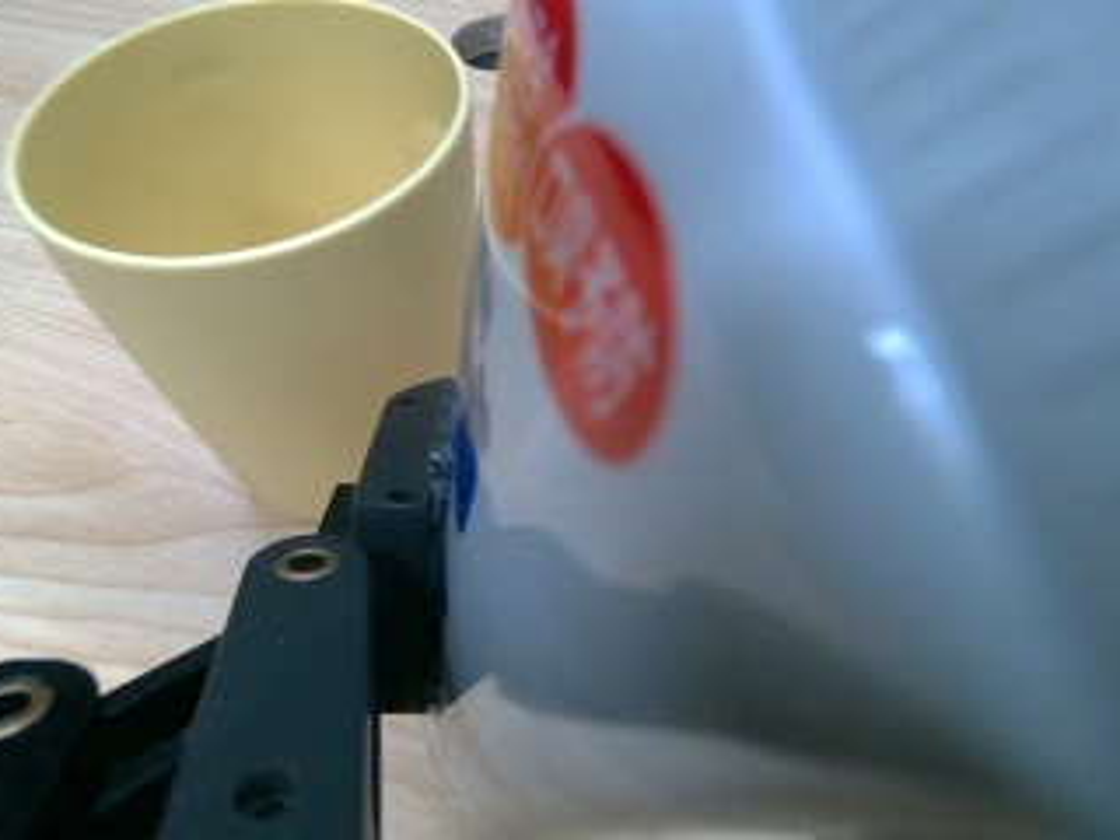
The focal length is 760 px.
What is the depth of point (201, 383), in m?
0.145
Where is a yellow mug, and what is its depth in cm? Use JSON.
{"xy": [239, 176], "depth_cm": 19.0}
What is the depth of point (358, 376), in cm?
14.8
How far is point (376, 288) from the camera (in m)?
0.132
